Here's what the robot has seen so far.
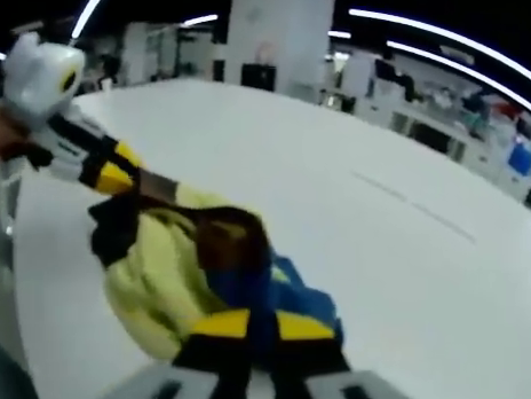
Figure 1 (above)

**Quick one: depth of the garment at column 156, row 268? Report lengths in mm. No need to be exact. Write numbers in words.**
One hundred fifty-four millimetres

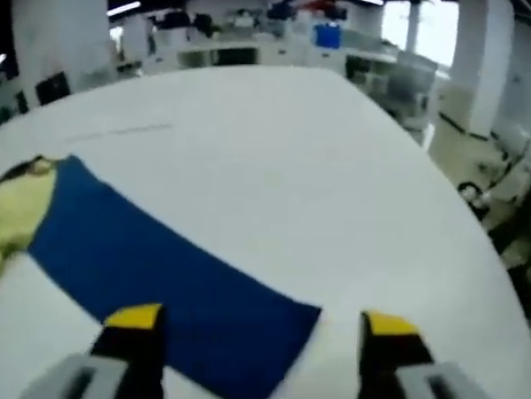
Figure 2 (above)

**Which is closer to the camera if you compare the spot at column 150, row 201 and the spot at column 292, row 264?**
The spot at column 292, row 264

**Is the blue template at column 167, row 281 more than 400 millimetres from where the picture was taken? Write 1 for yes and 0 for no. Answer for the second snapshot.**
0

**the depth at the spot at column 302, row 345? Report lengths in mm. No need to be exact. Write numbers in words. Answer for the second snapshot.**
One hundred forty millimetres

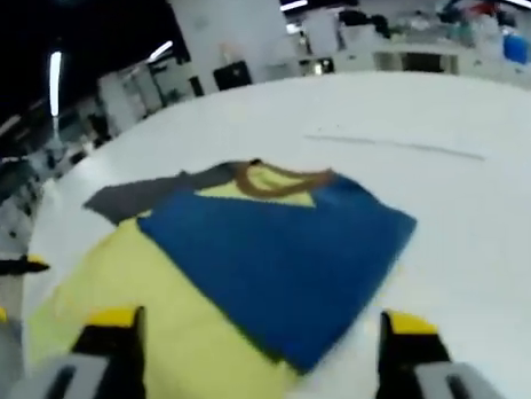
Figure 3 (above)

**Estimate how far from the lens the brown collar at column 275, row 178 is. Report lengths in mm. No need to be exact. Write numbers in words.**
Three hundred two millimetres

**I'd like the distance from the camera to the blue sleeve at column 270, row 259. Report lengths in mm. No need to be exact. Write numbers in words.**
One hundred ninety-four millimetres

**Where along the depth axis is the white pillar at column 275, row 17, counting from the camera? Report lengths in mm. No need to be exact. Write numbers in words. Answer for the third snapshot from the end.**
Two thousand two hundred sixty-nine millimetres

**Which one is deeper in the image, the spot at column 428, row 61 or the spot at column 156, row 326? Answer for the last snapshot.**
The spot at column 428, row 61

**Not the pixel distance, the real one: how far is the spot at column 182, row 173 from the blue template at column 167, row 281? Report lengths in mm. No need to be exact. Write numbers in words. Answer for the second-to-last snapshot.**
One hundred fifty-seven millimetres

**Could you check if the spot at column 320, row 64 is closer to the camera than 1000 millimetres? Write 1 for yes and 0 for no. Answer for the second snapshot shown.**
0

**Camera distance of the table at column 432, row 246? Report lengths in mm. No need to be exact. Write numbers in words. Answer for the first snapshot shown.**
Two hundred ninety-seven millimetres

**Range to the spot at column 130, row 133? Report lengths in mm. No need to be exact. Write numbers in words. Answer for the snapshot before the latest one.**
Four hundred one millimetres

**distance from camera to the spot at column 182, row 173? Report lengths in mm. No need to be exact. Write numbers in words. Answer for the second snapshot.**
Two hundred ninety-five millimetres

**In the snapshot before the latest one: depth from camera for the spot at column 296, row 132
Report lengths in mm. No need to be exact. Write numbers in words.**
Three hundred eighty-eight millimetres

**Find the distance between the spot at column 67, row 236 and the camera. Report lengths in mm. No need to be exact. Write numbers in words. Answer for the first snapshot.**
Two hundred twenty-four millimetres

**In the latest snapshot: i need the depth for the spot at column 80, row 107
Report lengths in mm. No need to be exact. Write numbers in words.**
Three thousand eight hundred seventy-four millimetres

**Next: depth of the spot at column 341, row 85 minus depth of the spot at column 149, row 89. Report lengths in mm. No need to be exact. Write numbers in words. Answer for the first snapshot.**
One thousand thirty-four millimetres

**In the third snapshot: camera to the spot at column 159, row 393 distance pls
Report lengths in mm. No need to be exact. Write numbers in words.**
One hundred sixteen millimetres

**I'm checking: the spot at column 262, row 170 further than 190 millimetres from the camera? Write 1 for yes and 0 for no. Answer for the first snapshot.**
1

